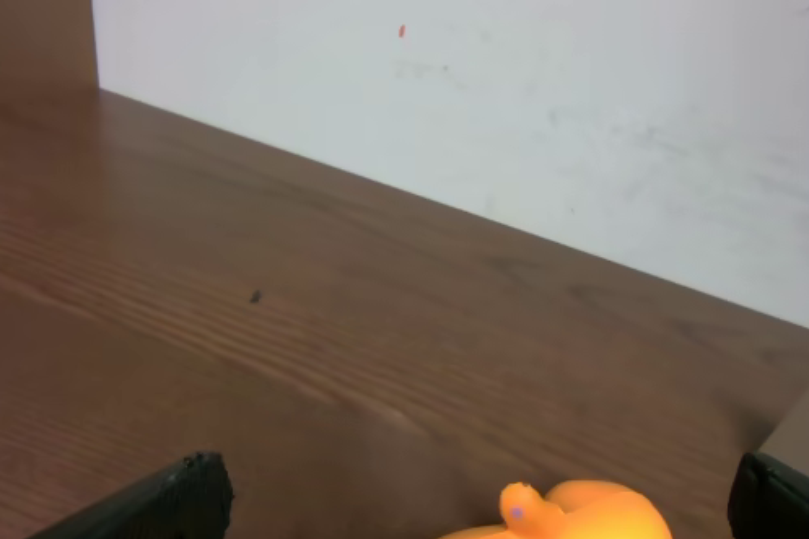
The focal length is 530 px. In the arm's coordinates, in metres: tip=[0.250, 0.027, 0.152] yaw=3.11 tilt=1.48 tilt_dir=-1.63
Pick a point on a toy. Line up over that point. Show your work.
Toy: at (588, 538)
Spot straight below the gripper: below the picture
Gap right in the picture ≈ 0.078 m
Gap up in the picture ≈ 0.065 m
Picture right, in the arm's axes = (cos(yaw), sin(yaw)) = (cos(3.11), sin(3.11)) = (-1.000, 0.032)
Picture up, in the arm's axes = (-sin(yaw), cos(yaw)) = (-0.032, -1.000)
Move = gap right × picture right + gap up × picture up = 0.078 × (-1.000, 0.032) + 0.065 × (-0.032, -1.000) = (-0.080, -0.063) m
Goal = tip + move = (0.250, 0.027) + (-0.080, -0.063) = (0.170, -0.036) m
Distance to move = √((-0.080)² + (-0.063)²) = 0.102 m
Lined up before moving (within 0.02 m)? 0.102 ≥ 0.02, so no
